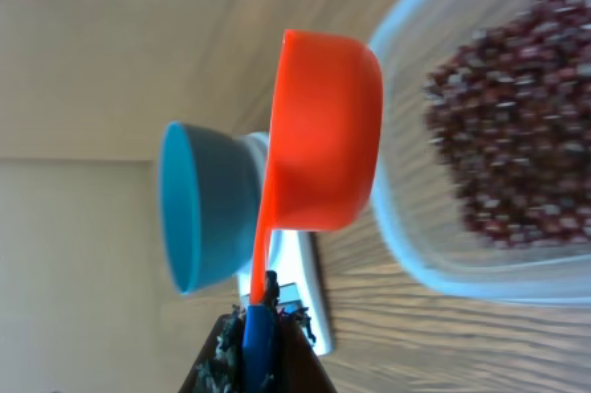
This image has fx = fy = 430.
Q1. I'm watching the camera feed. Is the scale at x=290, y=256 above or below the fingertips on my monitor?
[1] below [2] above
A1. 2

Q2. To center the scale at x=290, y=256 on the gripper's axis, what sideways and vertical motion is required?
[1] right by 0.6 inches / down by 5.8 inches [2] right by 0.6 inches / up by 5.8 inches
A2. 1

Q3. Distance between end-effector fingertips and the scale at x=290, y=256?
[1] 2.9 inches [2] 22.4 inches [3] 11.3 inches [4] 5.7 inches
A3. 3

